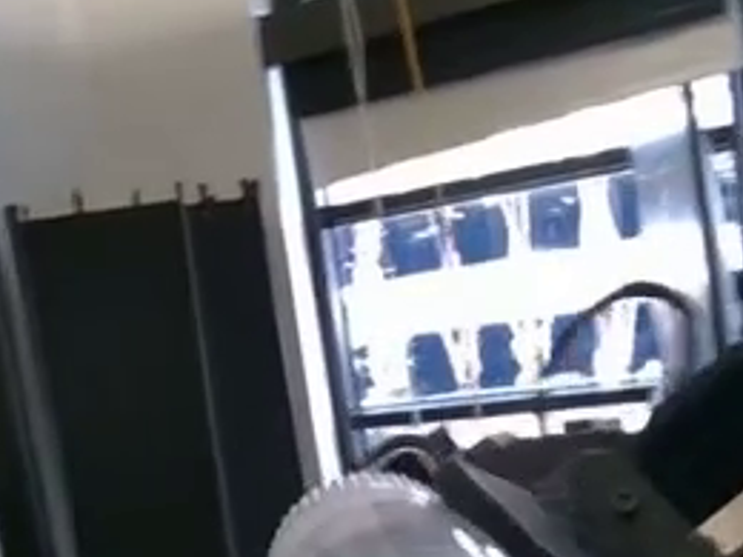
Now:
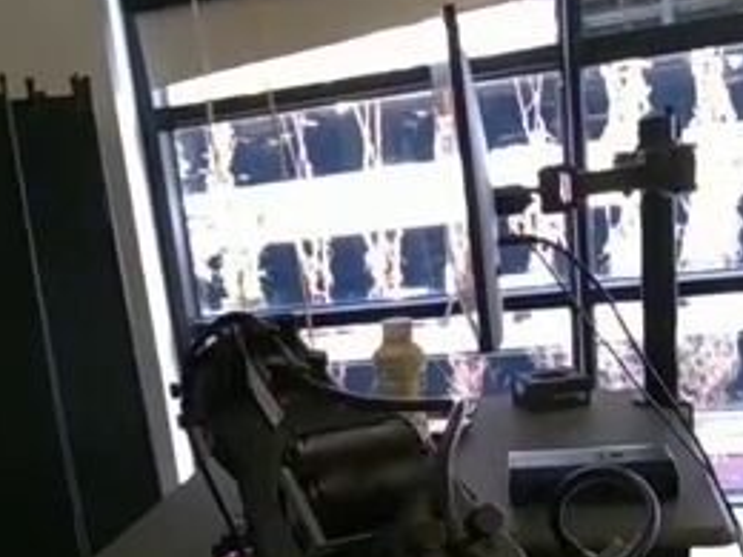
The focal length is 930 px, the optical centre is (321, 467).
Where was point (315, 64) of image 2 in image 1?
[477, 157]
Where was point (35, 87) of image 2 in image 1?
[207, 192]
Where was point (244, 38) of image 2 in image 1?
[410, 135]
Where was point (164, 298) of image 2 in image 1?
[326, 392]
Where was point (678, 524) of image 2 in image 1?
out of view
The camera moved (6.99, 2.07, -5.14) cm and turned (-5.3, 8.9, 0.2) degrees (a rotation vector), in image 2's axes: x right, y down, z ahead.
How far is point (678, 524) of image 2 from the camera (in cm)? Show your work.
Match in image 1: out of view, so can't triangulate
Depth by eye ~ 91.3 cm
